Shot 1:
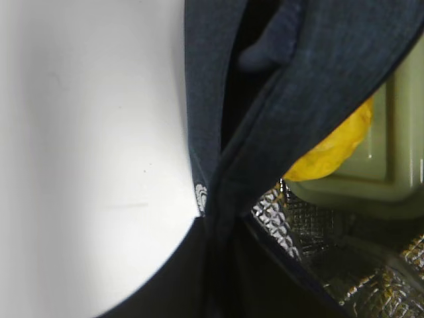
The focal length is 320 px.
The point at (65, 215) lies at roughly 271 mm from the camera.
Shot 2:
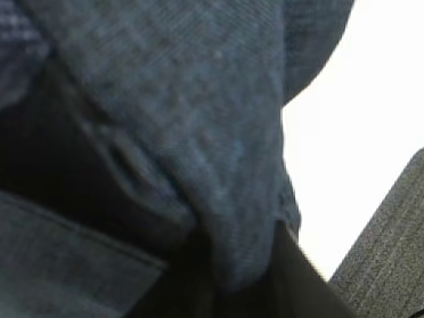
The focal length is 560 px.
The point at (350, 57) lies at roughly 377 mm from the camera.
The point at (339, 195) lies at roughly 339 mm from the camera.
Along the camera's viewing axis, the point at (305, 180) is 333 mm out.
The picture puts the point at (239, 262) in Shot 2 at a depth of 92 mm.
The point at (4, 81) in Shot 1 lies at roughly 252 mm from the camera.
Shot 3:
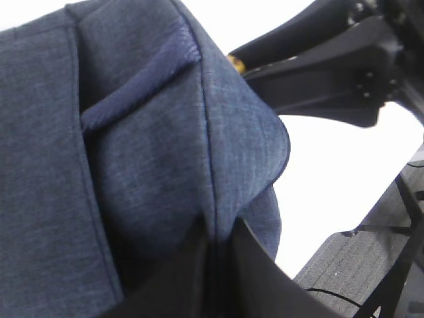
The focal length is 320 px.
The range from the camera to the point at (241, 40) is 433 mm.
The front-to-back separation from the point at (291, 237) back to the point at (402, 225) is 1194 mm.
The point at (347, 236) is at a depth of 1437 mm.
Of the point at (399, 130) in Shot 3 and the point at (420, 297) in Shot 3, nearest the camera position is the point at (420, 297) in Shot 3.
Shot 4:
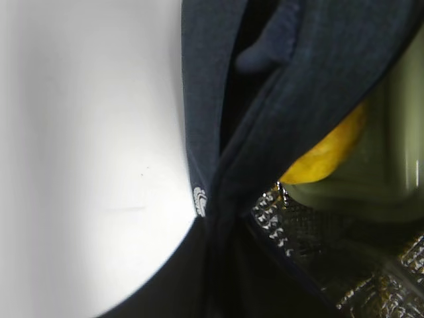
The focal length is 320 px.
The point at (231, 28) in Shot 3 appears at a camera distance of 428 mm.
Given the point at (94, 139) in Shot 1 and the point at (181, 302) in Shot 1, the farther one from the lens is the point at (94, 139) in Shot 1.
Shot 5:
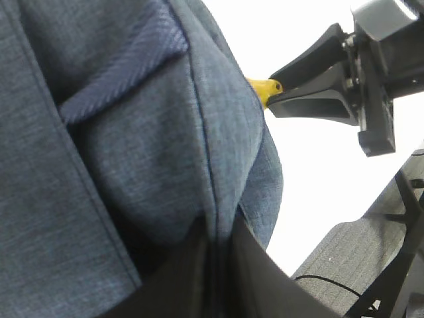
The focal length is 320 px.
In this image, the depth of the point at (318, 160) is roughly 434 mm.
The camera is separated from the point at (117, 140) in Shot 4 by 276 mm.
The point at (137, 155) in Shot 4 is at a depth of 279 mm.
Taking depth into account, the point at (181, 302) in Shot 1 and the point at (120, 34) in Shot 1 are 230 mm apart.
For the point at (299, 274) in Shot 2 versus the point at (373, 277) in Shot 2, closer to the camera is the point at (299, 274) in Shot 2.
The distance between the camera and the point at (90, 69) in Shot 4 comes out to 266 mm.
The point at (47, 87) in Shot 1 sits 254 mm from the camera.
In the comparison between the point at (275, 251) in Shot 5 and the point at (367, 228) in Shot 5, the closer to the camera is the point at (275, 251) in Shot 5.
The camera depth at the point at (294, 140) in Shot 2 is 338 mm.
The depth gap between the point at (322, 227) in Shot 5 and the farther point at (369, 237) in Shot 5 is 1094 mm.
